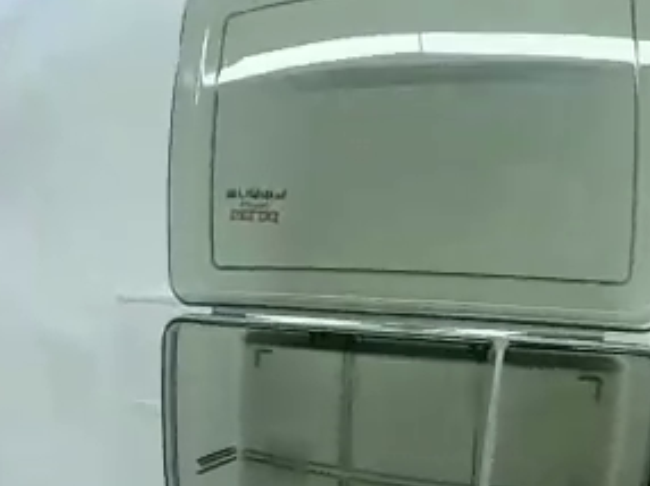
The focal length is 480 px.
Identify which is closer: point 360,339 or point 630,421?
point 630,421

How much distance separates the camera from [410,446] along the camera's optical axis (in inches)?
6.57

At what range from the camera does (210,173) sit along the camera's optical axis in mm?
170

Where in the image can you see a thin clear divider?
[489,430]

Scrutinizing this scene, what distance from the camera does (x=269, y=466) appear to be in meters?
0.190

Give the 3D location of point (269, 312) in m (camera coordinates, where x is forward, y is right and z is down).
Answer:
(0.155, -0.018, 0.022)

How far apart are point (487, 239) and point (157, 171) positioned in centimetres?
18.5

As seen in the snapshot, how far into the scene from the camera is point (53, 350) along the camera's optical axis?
10.55 inches

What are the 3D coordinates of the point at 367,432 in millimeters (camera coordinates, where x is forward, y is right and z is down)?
(175, 14, 73)

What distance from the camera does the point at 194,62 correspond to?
167 millimetres

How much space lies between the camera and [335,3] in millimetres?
146

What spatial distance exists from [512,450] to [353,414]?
63mm

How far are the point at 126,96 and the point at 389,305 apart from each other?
0.761 feet

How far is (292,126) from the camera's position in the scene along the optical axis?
0.520ft

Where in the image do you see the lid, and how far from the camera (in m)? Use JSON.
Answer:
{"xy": [430, 132], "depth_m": 0.140}

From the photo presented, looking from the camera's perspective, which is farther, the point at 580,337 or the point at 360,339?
the point at 360,339

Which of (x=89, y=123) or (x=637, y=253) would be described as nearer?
(x=637, y=253)

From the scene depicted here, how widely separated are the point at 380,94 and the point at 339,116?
0.015m

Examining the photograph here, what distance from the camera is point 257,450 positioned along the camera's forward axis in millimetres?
193
